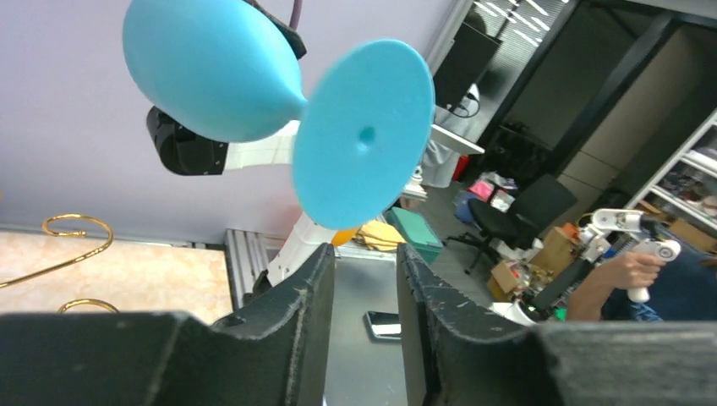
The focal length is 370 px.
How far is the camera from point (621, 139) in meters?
3.902

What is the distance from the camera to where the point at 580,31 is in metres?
4.054

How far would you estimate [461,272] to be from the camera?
2965 millimetres

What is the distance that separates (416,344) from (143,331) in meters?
0.064

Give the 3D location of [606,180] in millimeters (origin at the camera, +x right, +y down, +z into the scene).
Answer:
(2723, -253, 4068)

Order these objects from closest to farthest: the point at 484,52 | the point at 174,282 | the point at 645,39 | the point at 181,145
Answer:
the point at 181,145 < the point at 174,282 < the point at 484,52 < the point at 645,39

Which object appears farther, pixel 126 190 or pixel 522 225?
pixel 522 225

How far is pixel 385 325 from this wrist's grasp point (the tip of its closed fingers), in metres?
0.786

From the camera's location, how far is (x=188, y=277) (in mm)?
751

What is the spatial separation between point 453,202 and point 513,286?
157.6 centimetres

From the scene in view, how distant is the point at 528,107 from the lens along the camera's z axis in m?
4.359

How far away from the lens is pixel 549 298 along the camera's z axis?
3.388 feet

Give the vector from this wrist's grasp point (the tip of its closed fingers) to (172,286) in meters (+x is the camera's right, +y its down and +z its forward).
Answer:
(-0.380, 0.146, 0.571)

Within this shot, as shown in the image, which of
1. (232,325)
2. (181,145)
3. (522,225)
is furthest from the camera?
(522,225)

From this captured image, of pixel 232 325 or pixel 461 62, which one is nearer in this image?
pixel 232 325

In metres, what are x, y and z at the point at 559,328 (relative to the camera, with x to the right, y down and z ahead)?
(0.017, 0.011, 0.032)

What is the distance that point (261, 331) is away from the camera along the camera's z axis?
0.062 meters

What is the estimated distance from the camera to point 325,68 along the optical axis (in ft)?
2.523

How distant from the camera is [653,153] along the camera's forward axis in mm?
3753

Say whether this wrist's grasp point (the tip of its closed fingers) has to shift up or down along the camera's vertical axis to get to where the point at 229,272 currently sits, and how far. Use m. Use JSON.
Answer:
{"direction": "down", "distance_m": 0.139}

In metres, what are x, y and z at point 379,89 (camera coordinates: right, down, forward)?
(0.005, -0.040, 0.128)

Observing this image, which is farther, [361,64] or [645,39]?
[645,39]

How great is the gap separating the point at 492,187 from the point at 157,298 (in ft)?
11.421

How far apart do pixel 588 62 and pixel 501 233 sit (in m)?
2.522

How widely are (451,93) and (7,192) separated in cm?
102.8

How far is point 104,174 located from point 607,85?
456.2cm

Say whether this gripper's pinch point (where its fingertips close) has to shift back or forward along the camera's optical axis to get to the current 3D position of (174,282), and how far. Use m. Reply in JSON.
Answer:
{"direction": "forward", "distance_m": 0.580}
